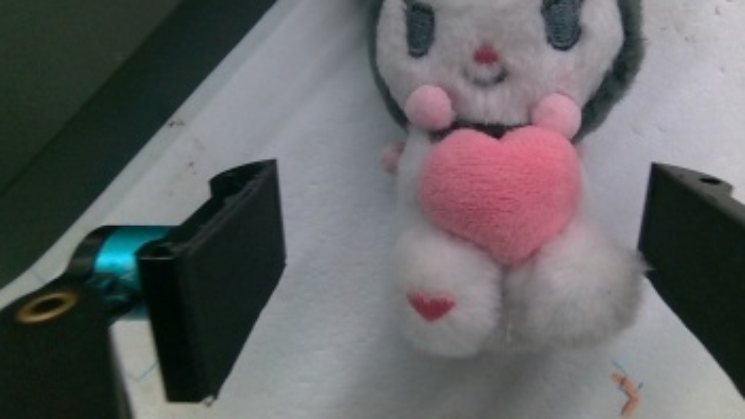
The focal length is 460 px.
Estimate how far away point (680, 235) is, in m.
0.084
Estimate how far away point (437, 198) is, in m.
0.083
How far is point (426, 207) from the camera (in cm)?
8.5
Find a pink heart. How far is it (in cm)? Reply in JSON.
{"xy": [501, 183], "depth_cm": 8.0}
